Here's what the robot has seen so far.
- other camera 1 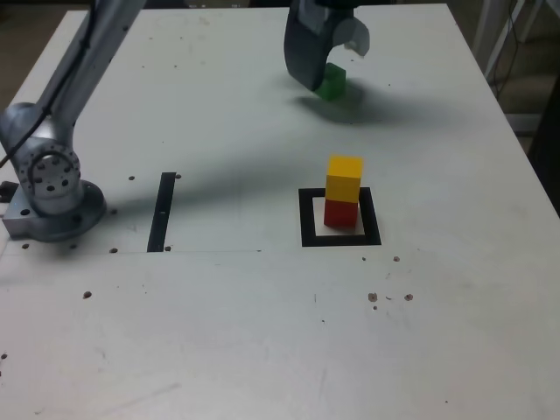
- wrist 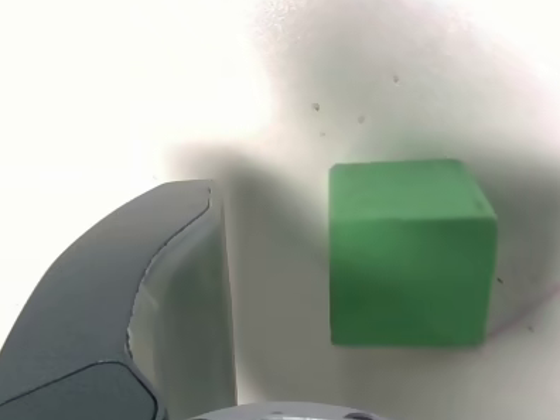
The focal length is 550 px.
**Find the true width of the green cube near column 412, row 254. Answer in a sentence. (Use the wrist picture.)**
I'd put it at 0.040 m.

